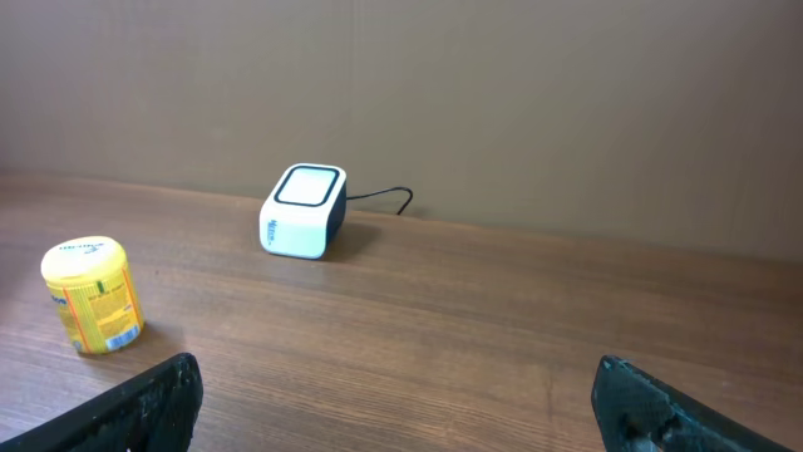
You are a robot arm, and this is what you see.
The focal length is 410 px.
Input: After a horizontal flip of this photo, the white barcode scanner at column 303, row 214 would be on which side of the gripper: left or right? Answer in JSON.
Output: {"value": "right"}
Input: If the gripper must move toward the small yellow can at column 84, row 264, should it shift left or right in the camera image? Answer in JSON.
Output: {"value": "left"}
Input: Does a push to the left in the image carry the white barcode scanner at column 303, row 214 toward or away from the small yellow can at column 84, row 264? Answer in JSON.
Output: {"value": "toward"}
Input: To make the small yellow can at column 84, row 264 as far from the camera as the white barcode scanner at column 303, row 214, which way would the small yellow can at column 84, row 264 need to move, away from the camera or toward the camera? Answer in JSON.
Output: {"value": "away from the camera"}
